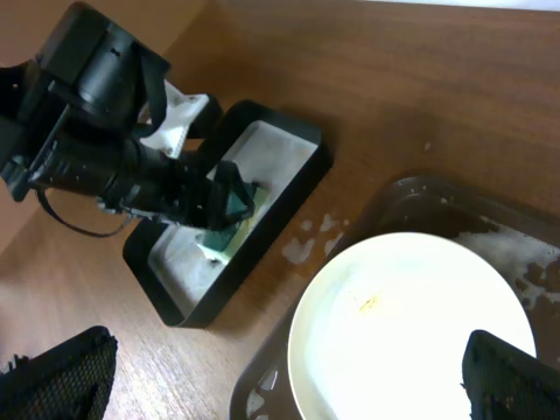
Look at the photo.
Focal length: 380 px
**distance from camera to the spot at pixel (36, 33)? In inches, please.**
28.4 inches

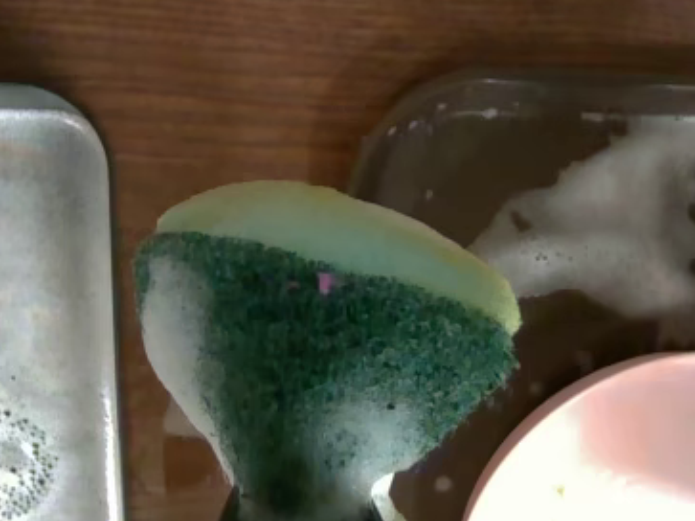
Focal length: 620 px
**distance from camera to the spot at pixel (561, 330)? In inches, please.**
10.1 inches

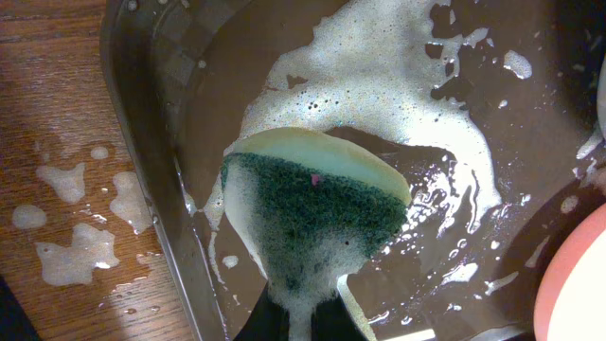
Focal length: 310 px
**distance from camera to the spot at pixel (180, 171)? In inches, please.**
5.8 inches

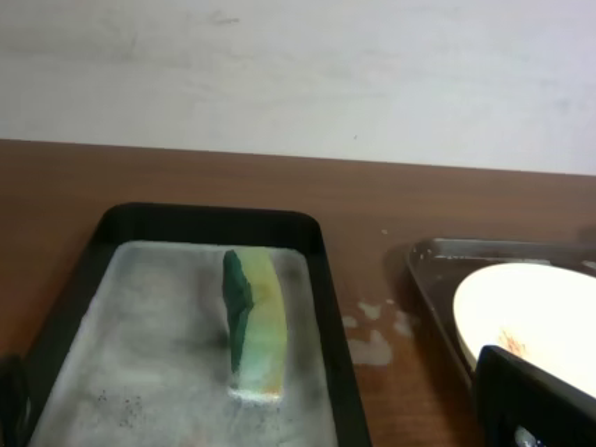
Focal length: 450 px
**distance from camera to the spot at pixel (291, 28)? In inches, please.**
21.1 inches

